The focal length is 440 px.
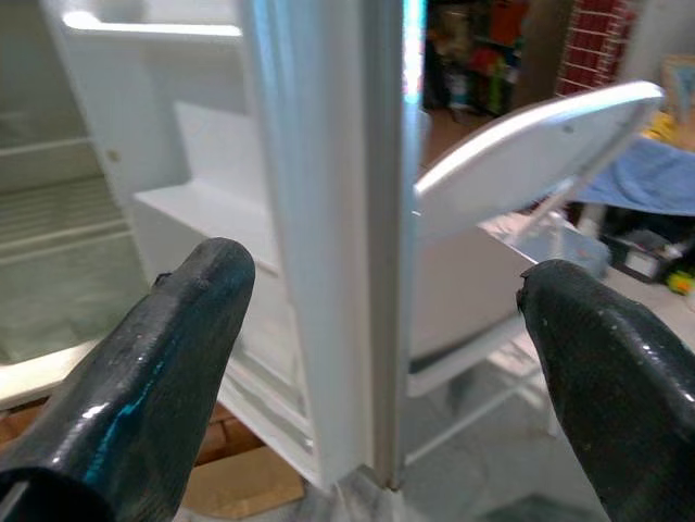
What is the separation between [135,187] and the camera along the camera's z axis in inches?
22.23

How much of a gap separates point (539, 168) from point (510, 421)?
654 mm

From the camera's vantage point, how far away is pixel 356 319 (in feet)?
1.47

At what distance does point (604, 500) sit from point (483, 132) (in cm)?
36.0

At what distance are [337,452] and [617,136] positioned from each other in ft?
1.71

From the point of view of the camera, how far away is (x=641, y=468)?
65 millimetres

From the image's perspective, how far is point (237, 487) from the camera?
0.82 meters

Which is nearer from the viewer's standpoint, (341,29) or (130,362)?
(130,362)

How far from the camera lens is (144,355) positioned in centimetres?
6.1

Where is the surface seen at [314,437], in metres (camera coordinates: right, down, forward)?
(-0.037, 0.204, 0.494)

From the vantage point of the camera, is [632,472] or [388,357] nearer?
[632,472]

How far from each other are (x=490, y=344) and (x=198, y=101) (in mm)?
496

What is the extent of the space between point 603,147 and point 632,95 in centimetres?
9.2

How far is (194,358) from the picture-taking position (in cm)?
7.1

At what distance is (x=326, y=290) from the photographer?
405mm

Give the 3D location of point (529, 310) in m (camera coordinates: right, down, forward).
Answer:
(0.041, 0.012, 0.099)

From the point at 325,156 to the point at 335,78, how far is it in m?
0.06

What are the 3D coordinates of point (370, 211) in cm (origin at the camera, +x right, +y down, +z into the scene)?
(2.0, -3.8, 37.4)

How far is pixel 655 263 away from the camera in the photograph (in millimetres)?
1299

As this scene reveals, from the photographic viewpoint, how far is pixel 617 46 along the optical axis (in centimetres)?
124.4

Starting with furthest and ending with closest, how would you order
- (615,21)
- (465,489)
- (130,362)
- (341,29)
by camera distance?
1. (615,21)
2. (465,489)
3. (341,29)
4. (130,362)

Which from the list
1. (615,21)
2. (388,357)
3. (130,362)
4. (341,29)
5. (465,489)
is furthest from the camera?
(615,21)

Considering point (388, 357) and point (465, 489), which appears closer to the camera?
point (388, 357)
